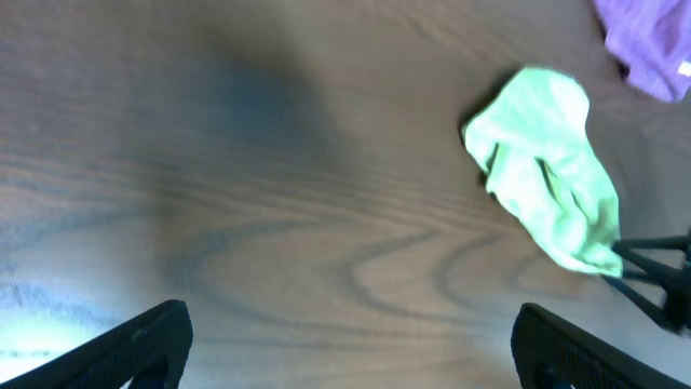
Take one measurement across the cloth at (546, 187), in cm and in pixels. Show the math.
Physical size: about 21.9 cm
Edge pixels: (513, 78), (571, 269)
Size in the image = sqrt((571 - 513)^2 + (269 - 78)^2) = 200 px
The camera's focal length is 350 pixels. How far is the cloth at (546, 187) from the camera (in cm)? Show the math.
Depth = focal length * physical size / size in the image = 350 * 21.9 / 200 = 38.3 cm
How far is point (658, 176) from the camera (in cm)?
54.6
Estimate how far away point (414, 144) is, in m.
0.306
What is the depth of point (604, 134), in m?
0.474
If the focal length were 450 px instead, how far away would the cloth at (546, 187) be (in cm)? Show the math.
Depth = focal length * physical size / size in the image = 450 * 21.9 / 200 = 49.3 cm
